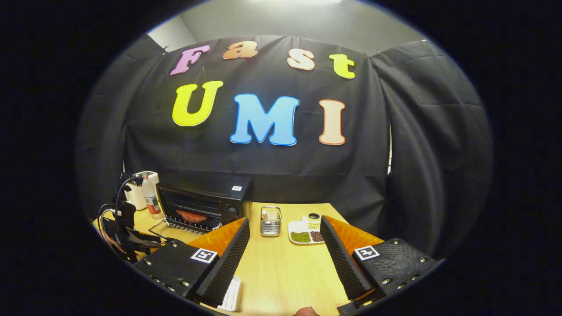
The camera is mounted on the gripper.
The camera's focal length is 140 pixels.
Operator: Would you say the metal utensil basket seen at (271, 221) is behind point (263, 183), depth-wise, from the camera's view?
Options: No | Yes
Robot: No
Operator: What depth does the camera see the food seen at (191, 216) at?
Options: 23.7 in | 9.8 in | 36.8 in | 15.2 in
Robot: 15.2 in
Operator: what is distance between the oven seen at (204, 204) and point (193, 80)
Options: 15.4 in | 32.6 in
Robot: 32.6 in
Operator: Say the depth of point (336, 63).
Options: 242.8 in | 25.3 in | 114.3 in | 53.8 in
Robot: 25.3 in
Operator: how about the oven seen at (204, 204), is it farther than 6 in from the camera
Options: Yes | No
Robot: Yes
